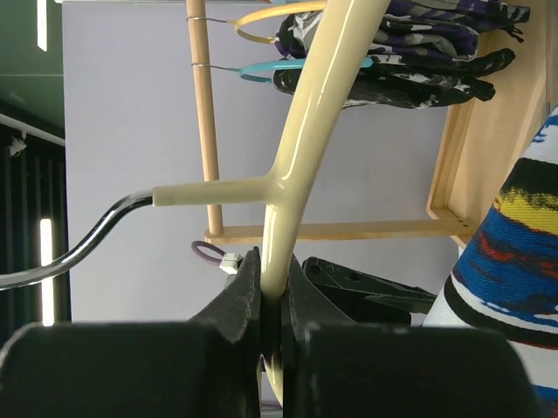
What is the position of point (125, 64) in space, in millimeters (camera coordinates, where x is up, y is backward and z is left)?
(335, -780, 355)

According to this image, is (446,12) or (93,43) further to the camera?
(93,43)

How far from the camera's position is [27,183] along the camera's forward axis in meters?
2.335

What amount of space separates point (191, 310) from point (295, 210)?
2.648 ft

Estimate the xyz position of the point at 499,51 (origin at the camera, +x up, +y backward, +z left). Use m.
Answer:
(0.239, -0.513, -0.334)

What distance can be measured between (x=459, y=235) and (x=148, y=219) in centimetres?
70.0

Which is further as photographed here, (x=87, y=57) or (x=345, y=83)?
(x=87, y=57)

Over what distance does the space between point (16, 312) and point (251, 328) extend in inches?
104.67

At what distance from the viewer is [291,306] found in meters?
0.086

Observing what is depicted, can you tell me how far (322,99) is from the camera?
0.073 metres

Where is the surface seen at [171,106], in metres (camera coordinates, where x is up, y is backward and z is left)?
(0.239, -0.795, 0.251)

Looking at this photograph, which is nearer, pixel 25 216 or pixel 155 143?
pixel 155 143

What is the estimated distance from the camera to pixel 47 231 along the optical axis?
2511 millimetres

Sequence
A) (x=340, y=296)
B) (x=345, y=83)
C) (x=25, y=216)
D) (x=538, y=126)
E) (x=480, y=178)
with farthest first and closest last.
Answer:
(x=25, y=216) > (x=480, y=178) > (x=538, y=126) > (x=340, y=296) > (x=345, y=83)

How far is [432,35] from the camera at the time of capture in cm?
45.9

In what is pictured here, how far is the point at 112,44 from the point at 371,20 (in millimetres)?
884

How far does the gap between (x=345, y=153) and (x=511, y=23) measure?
1.380 feet

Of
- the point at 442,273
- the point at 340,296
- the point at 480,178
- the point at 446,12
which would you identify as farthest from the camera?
the point at 442,273

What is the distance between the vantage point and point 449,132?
762mm

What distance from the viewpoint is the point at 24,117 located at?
2253 millimetres

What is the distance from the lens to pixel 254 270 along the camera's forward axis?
11.6 centimetres

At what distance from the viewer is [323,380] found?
0.110ft

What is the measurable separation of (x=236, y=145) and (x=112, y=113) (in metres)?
0.294
